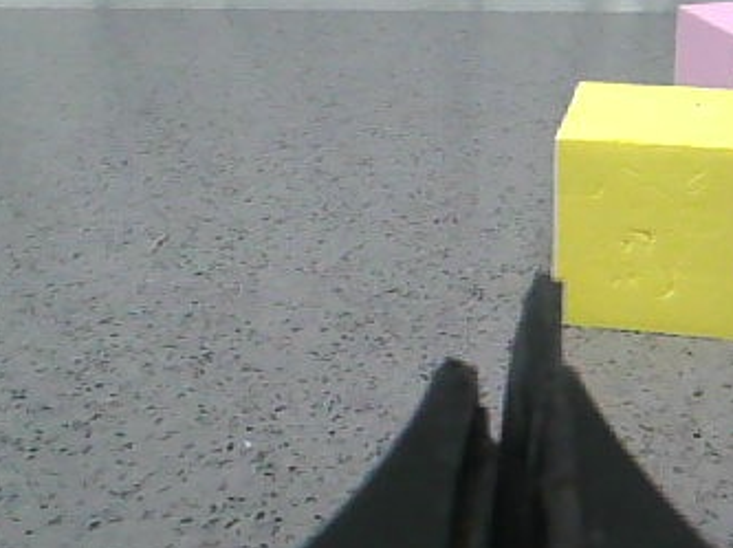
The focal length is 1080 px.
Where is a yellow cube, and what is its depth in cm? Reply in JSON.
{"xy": [663, 212], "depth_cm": 31.7}
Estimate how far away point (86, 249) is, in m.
0.39
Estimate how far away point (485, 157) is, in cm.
48.2
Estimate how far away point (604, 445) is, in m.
0.10
